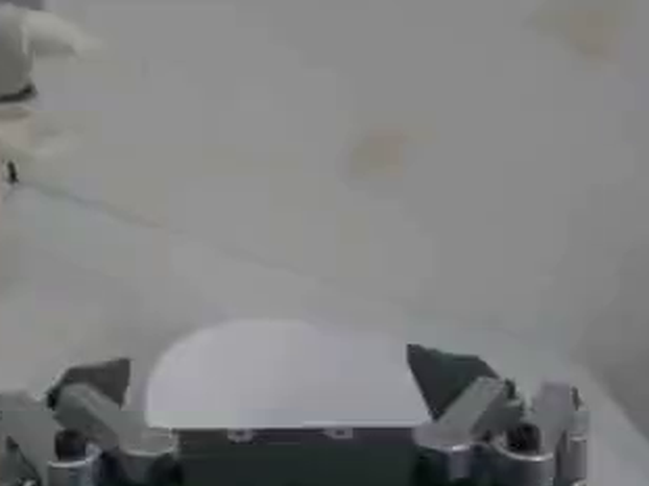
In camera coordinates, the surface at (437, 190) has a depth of 727 millimeters.
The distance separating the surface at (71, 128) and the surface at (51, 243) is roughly 165 millimeters.
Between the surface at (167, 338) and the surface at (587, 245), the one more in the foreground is the surface at (167, 338).
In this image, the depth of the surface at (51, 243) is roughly 592 millimeters.
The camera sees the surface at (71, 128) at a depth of 702 millimeters.
